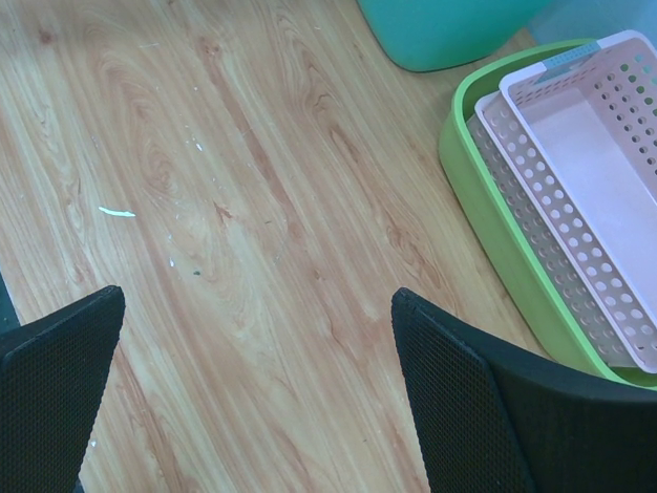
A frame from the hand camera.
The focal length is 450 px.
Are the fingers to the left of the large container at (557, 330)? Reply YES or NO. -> YES
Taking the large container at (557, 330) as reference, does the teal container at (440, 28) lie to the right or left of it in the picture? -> left
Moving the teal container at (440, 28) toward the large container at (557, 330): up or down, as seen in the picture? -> down
